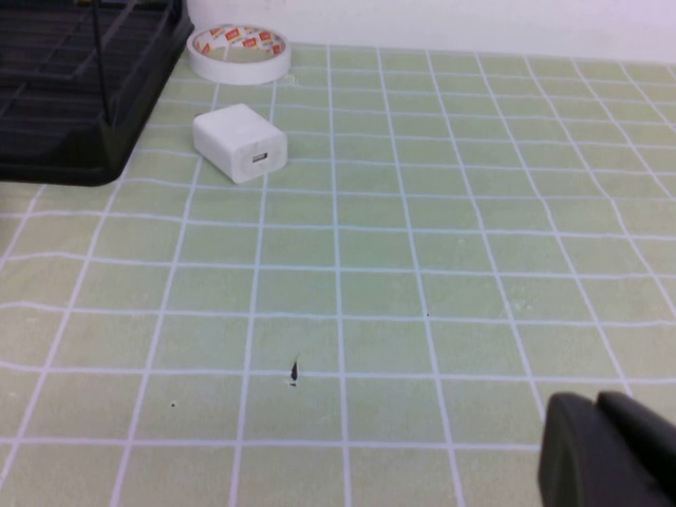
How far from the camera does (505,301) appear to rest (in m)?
0.378

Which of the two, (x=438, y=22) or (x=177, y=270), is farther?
(x=438, y=22)

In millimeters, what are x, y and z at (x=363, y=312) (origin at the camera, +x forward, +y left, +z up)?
(364, -16, -25)

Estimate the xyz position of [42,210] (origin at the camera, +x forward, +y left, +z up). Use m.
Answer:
(0.412, 0.187, 0.037)

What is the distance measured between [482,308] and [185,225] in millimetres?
193

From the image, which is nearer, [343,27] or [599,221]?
[599,221]

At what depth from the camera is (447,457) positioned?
0.296 metres

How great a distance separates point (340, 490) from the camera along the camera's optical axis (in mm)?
280

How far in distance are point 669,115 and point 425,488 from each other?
0.459 m

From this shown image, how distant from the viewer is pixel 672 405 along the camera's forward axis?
1.076 feet

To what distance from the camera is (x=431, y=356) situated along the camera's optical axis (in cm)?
34.2

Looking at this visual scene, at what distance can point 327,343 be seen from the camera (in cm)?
34.3

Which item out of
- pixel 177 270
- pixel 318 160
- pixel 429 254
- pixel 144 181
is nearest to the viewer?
pixel 177 270

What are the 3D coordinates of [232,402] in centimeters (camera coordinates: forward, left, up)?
(31.0, 5.0, -6.5)

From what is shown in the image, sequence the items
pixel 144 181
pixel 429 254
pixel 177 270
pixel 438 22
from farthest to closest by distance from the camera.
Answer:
1. pixel 438 22
2. pixel 144 181
3. pixel 429 254
4. pixel 177 270

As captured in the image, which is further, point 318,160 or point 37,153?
point 318,160

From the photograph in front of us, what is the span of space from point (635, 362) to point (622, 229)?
0.411ft

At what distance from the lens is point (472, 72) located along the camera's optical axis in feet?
2.056

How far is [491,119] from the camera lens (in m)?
0.555

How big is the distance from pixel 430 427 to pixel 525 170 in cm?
25.8

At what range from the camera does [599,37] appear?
2.174ft

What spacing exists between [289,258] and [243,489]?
0.512ft

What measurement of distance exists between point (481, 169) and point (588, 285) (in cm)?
13.7
